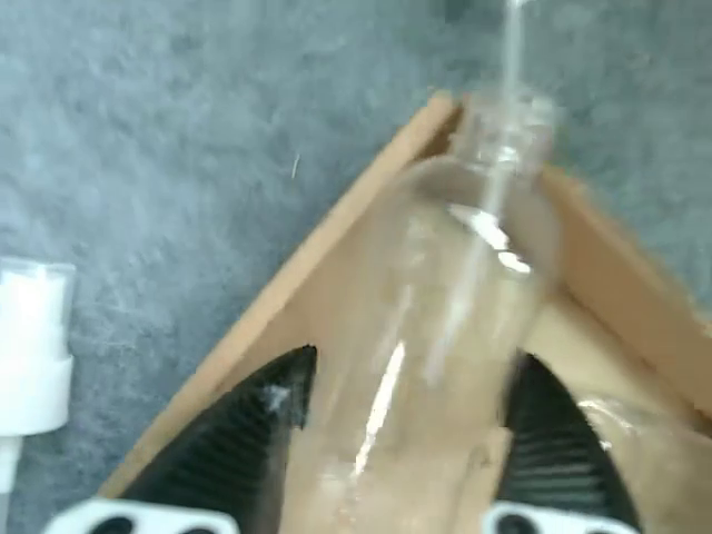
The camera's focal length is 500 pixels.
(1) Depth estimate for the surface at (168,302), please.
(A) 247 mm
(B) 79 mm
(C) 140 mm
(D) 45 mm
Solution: C
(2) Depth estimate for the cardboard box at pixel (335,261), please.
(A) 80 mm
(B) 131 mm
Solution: B
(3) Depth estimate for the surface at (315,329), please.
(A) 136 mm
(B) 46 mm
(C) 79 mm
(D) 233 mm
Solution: A
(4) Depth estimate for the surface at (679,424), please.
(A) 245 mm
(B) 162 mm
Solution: B
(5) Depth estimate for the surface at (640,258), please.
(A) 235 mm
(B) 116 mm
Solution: B
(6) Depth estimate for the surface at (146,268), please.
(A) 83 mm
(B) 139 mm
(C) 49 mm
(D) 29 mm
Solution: B
